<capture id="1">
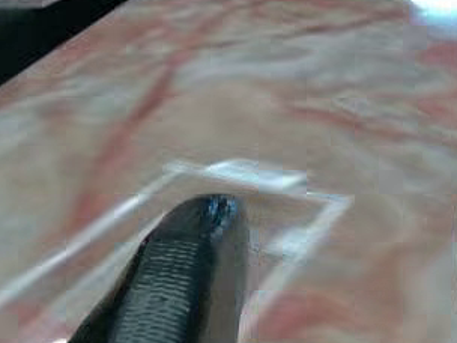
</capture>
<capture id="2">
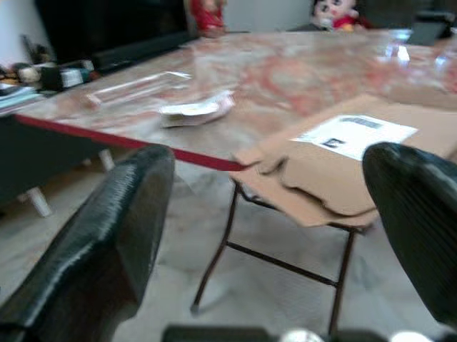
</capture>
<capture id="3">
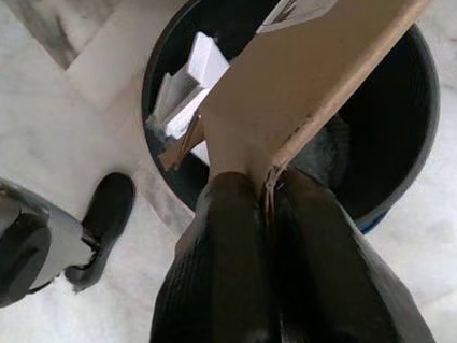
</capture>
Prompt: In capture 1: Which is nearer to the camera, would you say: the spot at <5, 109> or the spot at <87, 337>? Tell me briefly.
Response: the spot at <87, 337>

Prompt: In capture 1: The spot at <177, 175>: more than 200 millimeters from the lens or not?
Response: Yes

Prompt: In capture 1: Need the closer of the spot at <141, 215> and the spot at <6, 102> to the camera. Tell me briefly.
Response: The spot at <141, 215>, by the look of it.

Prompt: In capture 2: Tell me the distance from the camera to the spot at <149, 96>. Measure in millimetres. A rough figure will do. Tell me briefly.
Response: Somewhere near 533 millimeters.

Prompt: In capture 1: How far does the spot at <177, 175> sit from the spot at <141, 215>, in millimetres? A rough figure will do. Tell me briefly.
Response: Roughly 42 millimeters in a straight line.

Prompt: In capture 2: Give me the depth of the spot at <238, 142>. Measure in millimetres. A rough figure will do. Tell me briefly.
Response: Roughly 352 millimeters from the viewpoint.

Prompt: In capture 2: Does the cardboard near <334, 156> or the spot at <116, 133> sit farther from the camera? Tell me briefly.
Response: Looks like the spot at <116, 133>.

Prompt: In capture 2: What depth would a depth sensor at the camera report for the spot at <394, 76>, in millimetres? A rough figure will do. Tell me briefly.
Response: Roughly 501 millimeters from the viewpoint.

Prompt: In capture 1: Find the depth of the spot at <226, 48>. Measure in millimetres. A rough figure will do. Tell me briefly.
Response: The spot at <226, 48> sits about 562 millimeters away.

